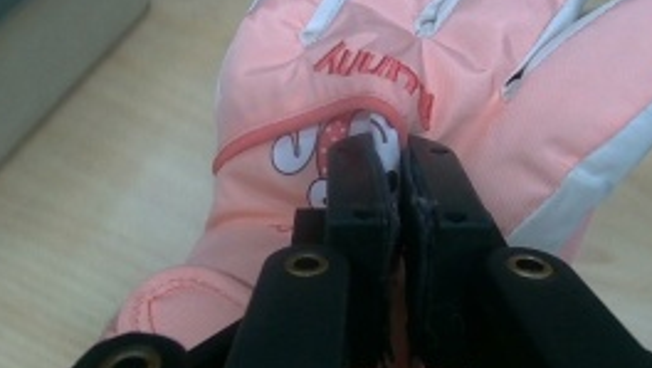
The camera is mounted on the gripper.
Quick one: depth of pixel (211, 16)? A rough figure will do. 0.34 meters.
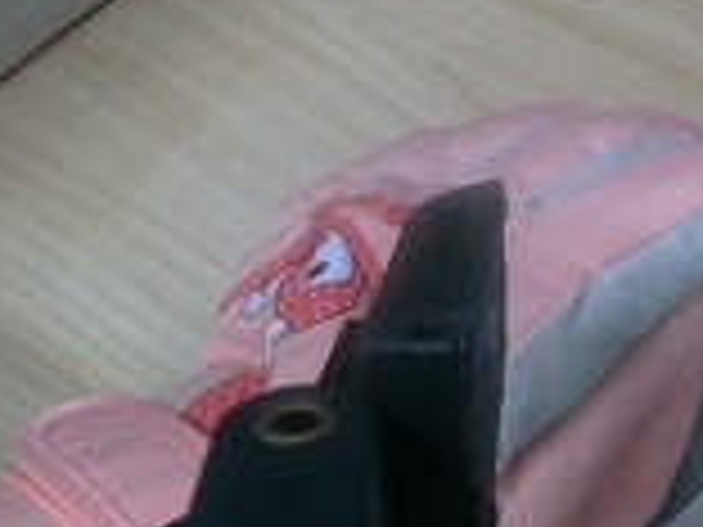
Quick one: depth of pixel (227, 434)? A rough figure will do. 0.07 meters.
